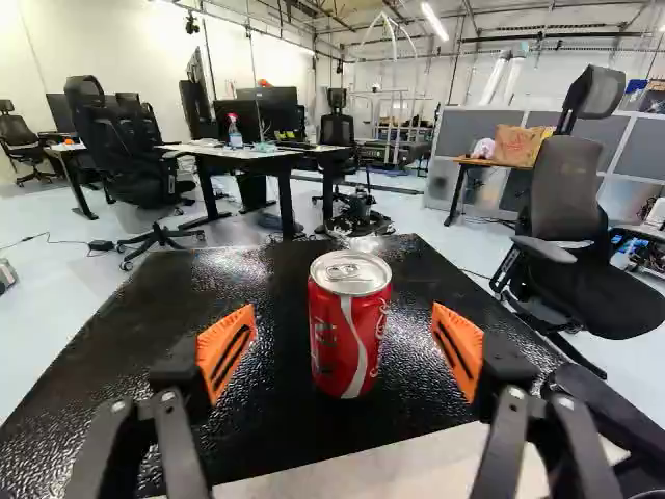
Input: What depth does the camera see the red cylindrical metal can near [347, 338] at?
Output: The depth of the red cylindrical metal can near [347, 338] is 0.157m.
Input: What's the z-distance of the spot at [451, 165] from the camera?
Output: From the lens, the spot at [451, 165] is about 3.066m away.
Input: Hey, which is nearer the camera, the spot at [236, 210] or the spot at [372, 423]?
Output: Between the spot at [236, 210] and the spot at [372, 423], the one that comes first in depth is the spot at [372, 423].
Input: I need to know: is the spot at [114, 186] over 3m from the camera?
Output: No
